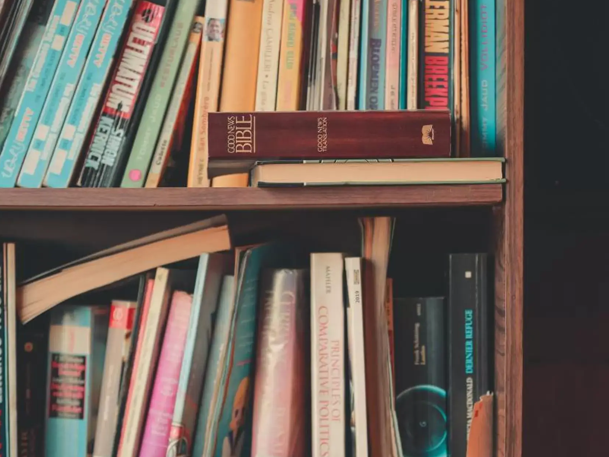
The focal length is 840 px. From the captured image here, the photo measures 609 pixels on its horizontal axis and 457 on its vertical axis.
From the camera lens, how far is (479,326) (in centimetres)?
100

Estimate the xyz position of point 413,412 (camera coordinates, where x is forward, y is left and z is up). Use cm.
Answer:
(103, -13, -22)

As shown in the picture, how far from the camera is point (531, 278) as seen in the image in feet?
4.02

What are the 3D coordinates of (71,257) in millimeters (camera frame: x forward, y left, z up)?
(1247, 333, -40)

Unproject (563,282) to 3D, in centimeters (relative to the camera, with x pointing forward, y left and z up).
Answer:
(122, -39, -8)

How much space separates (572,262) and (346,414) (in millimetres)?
441

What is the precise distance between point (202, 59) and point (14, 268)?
348 mm

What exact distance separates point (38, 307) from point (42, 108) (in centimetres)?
25

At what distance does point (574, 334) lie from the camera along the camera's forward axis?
48.2 inches

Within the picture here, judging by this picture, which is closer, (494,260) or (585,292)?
(494,260)

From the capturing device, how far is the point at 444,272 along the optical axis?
1098 mm

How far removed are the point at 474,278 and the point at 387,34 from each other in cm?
32

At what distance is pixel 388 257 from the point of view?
40.3 inches

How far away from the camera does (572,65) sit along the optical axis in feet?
3.09

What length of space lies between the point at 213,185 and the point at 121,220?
0.25 meters

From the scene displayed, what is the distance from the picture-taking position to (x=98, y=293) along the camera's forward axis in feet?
3.96

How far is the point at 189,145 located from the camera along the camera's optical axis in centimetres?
114

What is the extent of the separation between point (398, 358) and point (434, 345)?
0.05m

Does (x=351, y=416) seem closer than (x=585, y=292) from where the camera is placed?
Yes

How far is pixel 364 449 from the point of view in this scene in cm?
100
